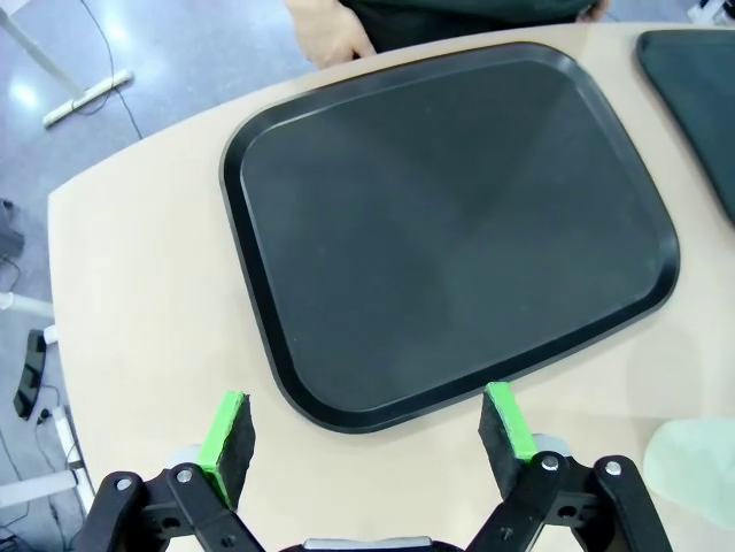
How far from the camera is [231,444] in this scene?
11.0cm

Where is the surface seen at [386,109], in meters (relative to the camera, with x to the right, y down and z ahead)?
(0.016, -0.146, 0.329)

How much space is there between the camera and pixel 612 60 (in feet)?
1.110

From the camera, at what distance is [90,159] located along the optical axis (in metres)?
1.347

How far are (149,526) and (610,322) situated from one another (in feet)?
1.026

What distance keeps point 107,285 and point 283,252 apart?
0.163 meters

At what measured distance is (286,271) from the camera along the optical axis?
11.94 inches

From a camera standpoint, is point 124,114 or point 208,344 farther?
point 124,114

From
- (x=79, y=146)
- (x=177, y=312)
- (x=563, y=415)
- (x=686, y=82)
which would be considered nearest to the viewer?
(x=563, y=415)

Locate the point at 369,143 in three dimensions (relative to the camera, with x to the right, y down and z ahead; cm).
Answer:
(0.2, -11.3, 32.3)

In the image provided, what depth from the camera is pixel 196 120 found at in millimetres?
340

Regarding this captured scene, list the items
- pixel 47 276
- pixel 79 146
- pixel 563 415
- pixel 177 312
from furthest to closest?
pixel 79 146, pixel 47 276, pixel 177 312, pixel 563 415

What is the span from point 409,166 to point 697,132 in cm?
32.3

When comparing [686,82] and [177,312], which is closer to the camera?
[177,312]

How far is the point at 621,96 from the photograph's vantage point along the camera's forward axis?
12.98 inches

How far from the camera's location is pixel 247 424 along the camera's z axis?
4.99 inches

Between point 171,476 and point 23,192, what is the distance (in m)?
1.988

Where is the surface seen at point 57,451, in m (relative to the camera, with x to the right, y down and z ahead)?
(-1.119, 0.607, 1.119)

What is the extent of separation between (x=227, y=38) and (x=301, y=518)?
1.704 m

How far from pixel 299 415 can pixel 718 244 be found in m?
0.410

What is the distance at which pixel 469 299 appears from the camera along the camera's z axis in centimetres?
29.5

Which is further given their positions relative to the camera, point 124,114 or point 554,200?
point 124,114

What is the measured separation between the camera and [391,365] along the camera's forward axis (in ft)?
0.944
